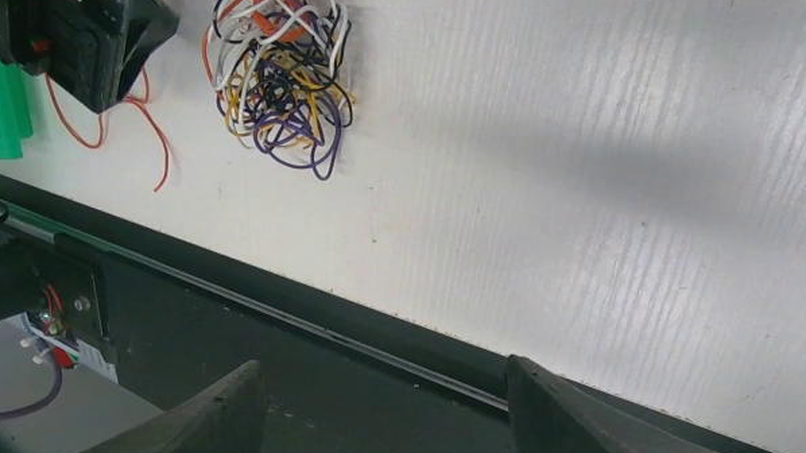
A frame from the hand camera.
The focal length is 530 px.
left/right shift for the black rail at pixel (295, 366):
left 6 cm
